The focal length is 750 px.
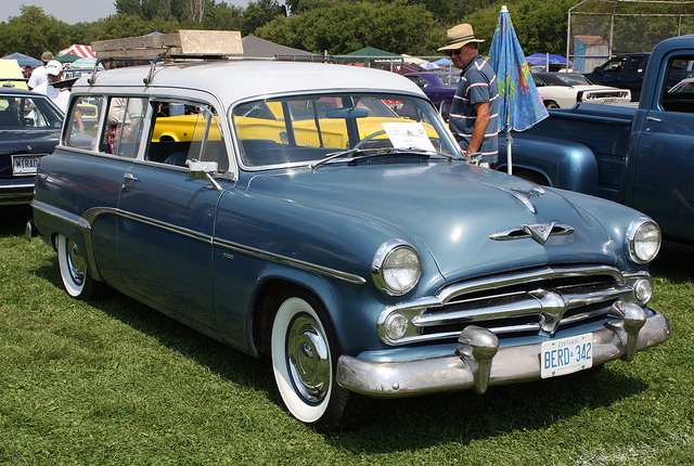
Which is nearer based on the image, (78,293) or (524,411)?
(524,411)

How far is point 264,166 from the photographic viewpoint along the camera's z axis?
401 cm

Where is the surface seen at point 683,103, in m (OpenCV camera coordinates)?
(2.62, -1.01, 5.81)

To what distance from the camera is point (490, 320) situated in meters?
3.21

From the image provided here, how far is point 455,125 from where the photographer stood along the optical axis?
6172 mm

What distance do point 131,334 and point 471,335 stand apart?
8.90ft

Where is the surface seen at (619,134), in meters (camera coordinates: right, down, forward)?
(2.27, -0.82, 6.21)

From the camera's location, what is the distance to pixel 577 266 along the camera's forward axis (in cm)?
339

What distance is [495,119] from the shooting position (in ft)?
20.0

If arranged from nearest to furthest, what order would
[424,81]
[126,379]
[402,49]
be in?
[126,379]
[424,81]
[402,49]

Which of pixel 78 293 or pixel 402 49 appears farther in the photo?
pixel 402 49

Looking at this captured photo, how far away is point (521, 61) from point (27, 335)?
4.63 metres

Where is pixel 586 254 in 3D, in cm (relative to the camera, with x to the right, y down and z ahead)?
(110, 10, 342)

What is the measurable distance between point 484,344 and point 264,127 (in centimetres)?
186

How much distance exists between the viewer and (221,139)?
4137mm

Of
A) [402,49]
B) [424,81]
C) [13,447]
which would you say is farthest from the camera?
[402,49]

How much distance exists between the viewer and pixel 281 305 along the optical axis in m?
3.57

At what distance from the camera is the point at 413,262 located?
9.97 feet

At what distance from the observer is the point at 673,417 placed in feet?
11.9

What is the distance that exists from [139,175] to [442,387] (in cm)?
252

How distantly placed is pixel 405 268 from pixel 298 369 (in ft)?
2.93

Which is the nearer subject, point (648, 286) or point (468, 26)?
point (648, 286)

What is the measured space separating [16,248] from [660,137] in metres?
6.04
